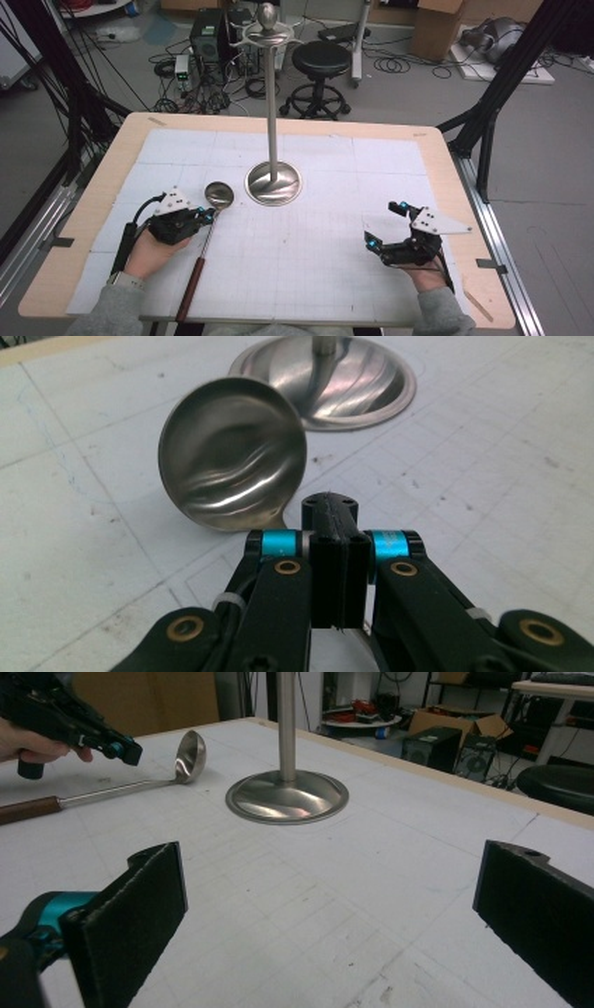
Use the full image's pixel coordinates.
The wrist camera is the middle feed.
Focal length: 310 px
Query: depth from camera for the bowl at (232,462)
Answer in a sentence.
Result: The estimated depth of the bowl at (232,462) from the camera is 13.8 centimeters.
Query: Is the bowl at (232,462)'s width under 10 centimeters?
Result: yes
